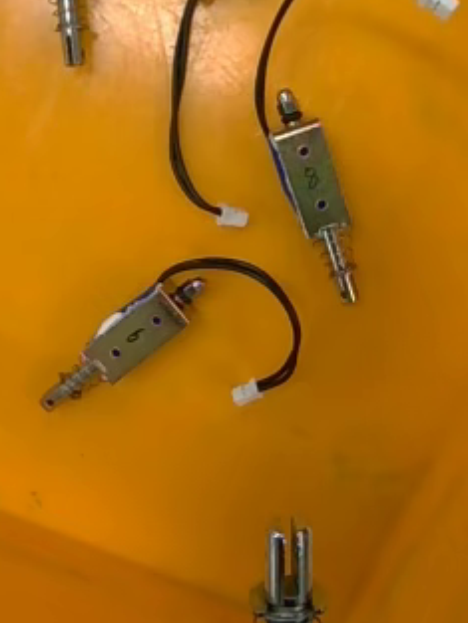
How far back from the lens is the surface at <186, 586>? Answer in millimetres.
I'd estimate 258 mm.
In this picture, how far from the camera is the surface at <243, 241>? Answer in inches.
That's 9.1 in.
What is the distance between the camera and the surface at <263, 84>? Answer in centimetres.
Depth: 21.7 cm.
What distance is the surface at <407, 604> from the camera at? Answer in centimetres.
It's 22.7 cm away.
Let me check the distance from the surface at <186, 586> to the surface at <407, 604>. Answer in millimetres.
Roughly 73 mm.
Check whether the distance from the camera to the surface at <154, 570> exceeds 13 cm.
yes
